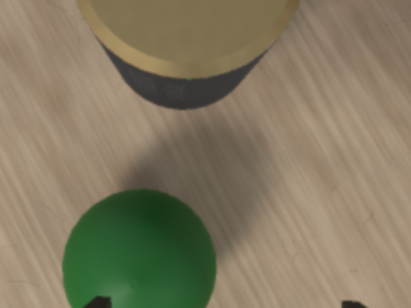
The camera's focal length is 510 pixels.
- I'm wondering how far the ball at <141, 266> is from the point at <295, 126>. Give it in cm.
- 11.4cm
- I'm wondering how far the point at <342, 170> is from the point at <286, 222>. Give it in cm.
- 3.9cm
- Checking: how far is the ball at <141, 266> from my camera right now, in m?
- 0.193m
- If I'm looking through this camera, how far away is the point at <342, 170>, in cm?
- 26.6cm
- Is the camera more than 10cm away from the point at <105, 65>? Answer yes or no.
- Yes
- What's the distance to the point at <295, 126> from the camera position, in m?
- 0.264m
